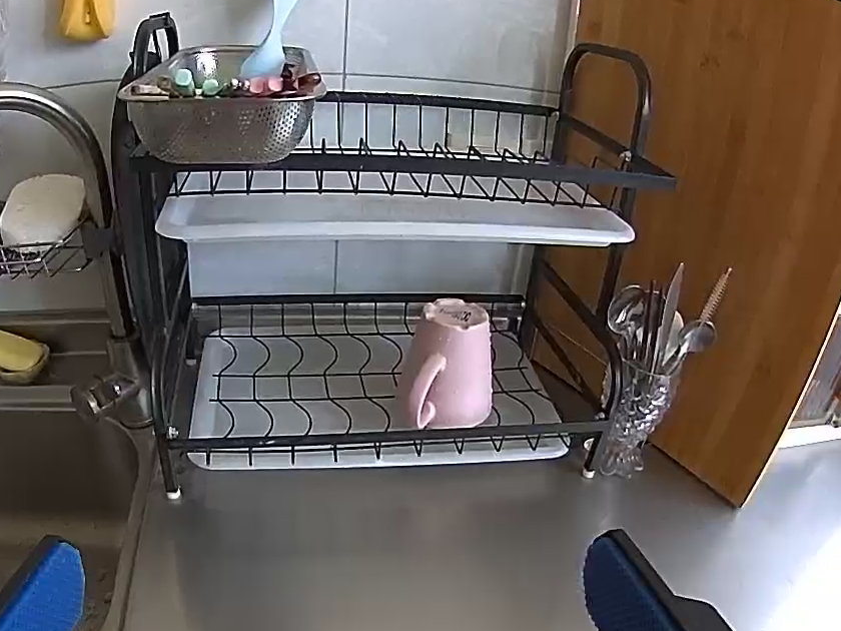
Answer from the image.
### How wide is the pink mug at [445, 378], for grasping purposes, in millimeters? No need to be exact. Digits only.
83

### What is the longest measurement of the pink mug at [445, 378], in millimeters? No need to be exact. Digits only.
119

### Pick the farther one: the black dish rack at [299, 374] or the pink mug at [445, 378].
black dish rack

